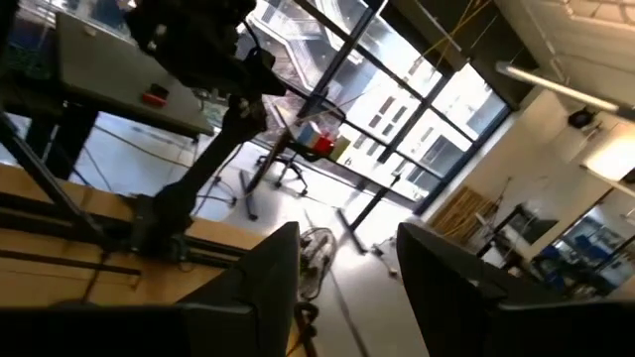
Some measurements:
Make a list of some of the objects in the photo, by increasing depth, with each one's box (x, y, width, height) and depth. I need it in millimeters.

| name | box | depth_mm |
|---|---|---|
| grey table | [47, 13, 167, 165] | 1014 |
| red object | [142, 93, 25, 14] | 1040 |
| red object | [313, 136, 21, 20] | 2664 |
| office chair | [256, 95, 90, 101] | 2739 |
| fluorescent light | [584, 125, 51, 56] | 4644 |

